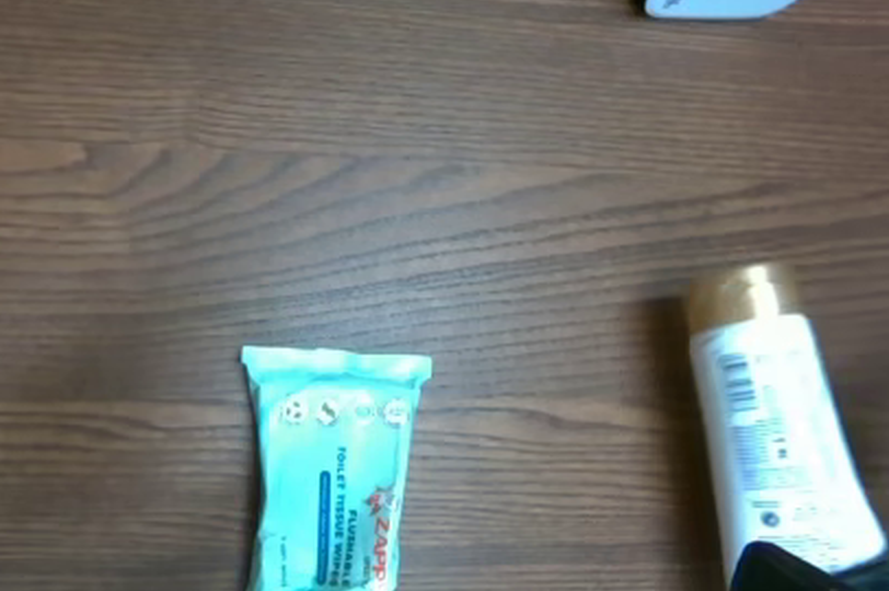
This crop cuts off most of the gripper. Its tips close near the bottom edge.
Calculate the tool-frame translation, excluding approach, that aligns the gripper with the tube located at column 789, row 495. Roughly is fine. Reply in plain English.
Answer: The sideways and vertical offset from the gripper's axis to the tube located at column 789, row 495 is 19 cm to the right and 13 cm down.
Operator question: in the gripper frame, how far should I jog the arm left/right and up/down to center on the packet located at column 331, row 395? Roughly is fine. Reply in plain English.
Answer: To center the packet located at column 331, row 395 on the tool axis, the gripper moves 1 cm to the left and 9 cm down.
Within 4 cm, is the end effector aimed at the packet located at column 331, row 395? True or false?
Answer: false
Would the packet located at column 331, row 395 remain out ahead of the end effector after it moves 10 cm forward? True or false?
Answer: true
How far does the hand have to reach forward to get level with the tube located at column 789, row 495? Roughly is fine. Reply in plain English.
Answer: To be level with the tube located at column 789, row 495, the gripper must still advance 17 cm.
